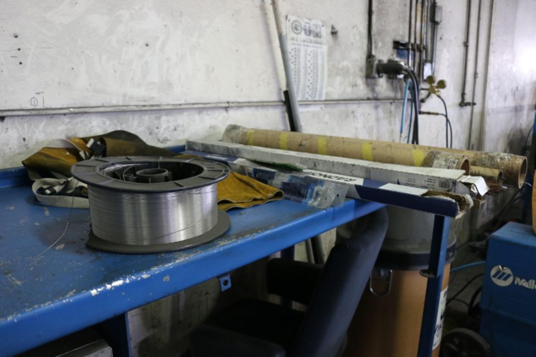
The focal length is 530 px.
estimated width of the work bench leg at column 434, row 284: 4 cm
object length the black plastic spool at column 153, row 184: 33 cm
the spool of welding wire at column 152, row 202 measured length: 27 cm
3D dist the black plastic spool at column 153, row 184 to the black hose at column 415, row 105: 182 cm
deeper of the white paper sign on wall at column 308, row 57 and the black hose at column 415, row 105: The black hose
